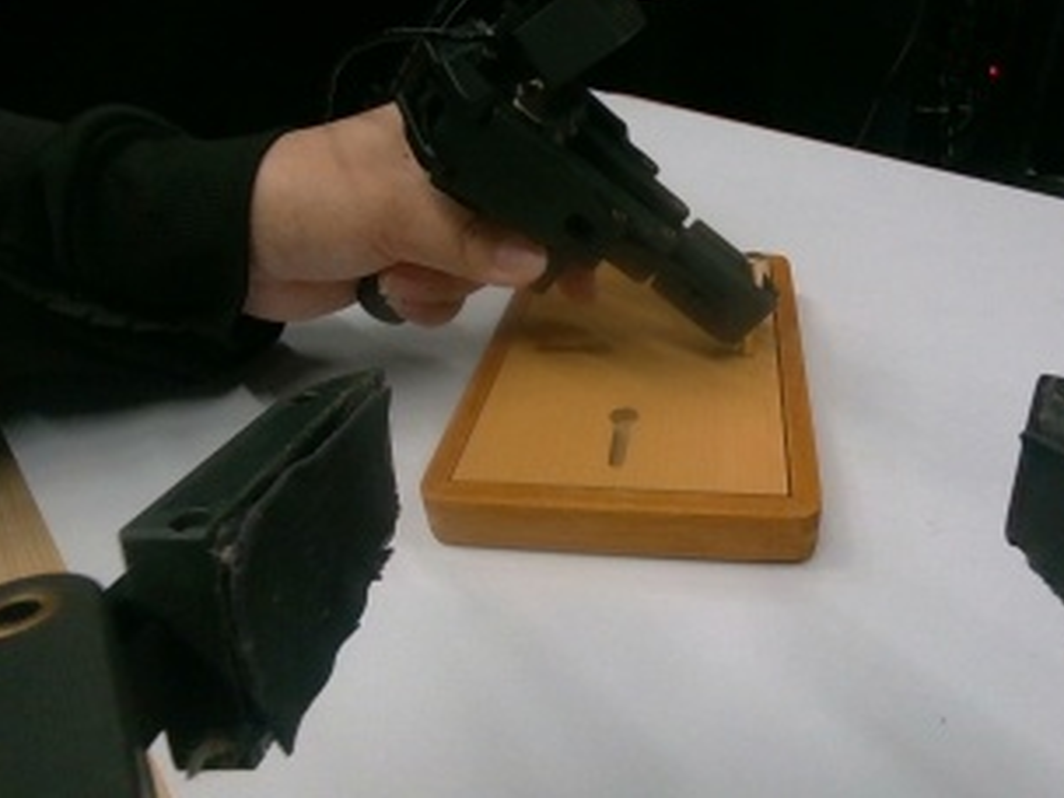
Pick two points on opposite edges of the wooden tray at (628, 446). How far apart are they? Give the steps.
True size ≈ 11.9 cm
Opposite edges: (460, 407), (810, 407)
Apparent size = 810 − 460 = 350 px
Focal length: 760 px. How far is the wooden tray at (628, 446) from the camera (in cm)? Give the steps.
Depth = focal length × true size ÷ apparent size = 760 × 11.9 ÷ 350 = 25.8 cm
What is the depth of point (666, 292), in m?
0.270
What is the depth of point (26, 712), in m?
0.049
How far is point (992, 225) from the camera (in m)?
0.424
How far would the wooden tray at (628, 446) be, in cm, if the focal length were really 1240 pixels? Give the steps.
Depth = focal length × true size ÷ apparent size = 1240 × 11.9 ÷ 350 = 42.2 cm
